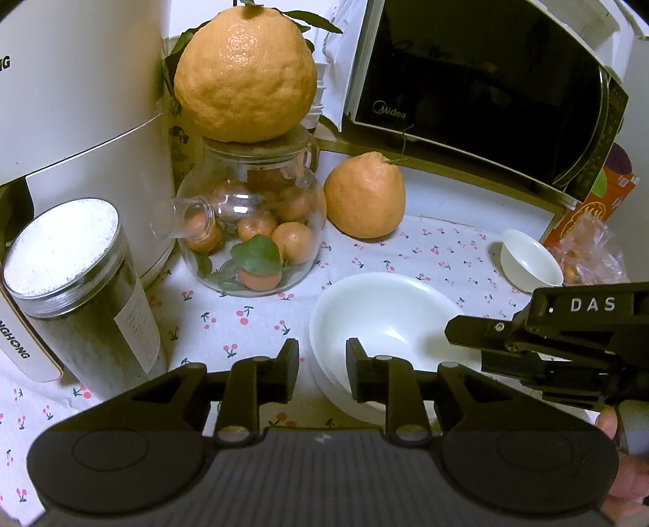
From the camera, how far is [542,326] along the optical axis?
0.295 feet

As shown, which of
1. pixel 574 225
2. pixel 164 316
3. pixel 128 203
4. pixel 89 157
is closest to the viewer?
pixel 89 157

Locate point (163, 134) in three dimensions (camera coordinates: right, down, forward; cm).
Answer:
(-11.8, -10.5, 18.4)

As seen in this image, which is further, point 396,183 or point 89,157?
point 396,183

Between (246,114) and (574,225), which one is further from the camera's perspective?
(574,225)

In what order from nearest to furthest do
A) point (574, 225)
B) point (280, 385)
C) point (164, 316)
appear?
point (280, 385), point (164, 316), point (574, 225)

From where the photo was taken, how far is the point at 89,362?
117 mm

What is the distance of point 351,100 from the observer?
282 mm

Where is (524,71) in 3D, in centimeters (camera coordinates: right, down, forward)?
(23.7, -23.8, 22.9)

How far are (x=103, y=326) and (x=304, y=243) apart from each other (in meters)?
0.179

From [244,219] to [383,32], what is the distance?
229 mm

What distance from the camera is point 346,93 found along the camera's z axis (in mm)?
284

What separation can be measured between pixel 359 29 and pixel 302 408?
35.2cm

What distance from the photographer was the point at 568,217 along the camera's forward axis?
20.78 inches

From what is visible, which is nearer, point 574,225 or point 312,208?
point 312,208

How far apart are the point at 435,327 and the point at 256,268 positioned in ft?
0.462

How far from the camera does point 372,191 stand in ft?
0.959

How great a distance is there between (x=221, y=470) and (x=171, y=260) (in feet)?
0.821

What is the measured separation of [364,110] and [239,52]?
0.189m

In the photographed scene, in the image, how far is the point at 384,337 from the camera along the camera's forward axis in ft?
0.730

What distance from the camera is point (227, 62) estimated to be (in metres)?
0.124

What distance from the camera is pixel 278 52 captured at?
13.1cm

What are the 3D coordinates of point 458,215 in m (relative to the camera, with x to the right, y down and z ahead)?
(0.216, -0.095, 0.435)
